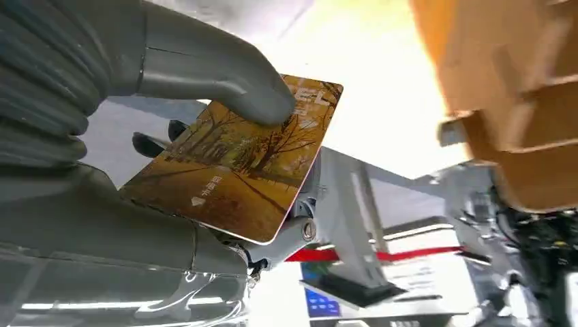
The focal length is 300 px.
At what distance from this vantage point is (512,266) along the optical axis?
1619mm

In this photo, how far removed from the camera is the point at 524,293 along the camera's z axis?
1.568m
